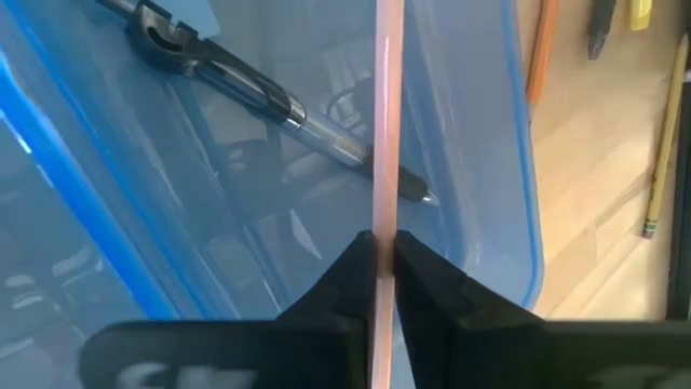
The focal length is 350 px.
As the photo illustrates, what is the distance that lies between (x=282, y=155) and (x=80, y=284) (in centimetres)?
7.5

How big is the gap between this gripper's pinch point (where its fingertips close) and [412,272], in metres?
0.03

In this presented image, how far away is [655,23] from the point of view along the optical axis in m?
0.27

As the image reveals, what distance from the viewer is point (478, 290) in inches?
2.74

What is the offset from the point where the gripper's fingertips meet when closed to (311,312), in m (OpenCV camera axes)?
(-0.016, 0.002, -0.049)

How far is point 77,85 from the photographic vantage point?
0.307ft

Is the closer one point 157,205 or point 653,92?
point 157,205

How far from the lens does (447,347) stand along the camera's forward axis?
6.2 centimetres

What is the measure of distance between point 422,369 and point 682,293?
1.701 ft

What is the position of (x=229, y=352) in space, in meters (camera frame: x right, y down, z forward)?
(-0.011, 0.016, 0.034)

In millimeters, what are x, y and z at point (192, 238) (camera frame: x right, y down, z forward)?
(-51, 15, 120)

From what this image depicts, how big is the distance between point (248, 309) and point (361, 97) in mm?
96

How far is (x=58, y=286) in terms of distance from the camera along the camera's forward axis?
0.333 feet

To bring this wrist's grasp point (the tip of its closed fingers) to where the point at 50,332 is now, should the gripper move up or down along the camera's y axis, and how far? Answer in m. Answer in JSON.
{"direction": "down", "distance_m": 0.022}

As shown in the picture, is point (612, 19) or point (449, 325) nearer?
point (449, 325)

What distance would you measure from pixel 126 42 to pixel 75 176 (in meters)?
0.04

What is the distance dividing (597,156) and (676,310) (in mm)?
313

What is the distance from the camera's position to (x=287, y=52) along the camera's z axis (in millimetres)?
124

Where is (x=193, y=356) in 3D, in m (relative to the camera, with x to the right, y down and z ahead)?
(-0.015, 0.016, 0.034)

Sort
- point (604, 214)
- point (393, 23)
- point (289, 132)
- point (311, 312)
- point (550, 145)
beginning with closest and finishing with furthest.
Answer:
point (311, 312)
point (393, 23)
point (289, 132)
point (550, 145)
point (604, 214)

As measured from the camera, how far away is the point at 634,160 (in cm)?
30.0

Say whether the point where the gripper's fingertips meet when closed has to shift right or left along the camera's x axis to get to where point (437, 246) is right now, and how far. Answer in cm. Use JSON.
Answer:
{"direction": "right", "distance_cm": 4.1}

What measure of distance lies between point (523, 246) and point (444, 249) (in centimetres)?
8.1

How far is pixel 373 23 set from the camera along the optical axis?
0.14m

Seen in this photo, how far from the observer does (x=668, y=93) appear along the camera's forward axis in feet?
1.01

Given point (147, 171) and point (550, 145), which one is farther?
point (550, 145)

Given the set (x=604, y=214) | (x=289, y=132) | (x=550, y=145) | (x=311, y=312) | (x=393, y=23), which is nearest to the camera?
(x=311, y=312)
